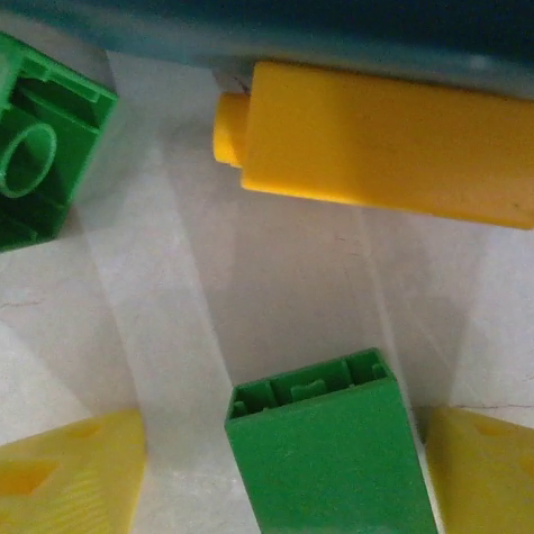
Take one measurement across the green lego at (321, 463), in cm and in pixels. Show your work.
Real span ≈ 3.1 cm
Opposite edges: (245, 485), (415, 438)
Span in the image = sqrt((415 - 245)^2 + (485 - 438)^2) = 176 px
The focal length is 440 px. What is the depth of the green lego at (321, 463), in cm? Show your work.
Distance = focal length * real span / span in the image = 440 * 3.1 / 176 = 7.8 cm
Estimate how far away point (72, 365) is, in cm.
9.2
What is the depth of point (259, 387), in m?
0.089
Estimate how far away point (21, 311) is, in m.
0.090
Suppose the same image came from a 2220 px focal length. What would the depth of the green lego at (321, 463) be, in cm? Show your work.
Distance = focal length * real span / span in the image = 2220 * 3.1 / 176 = 39.1 cm
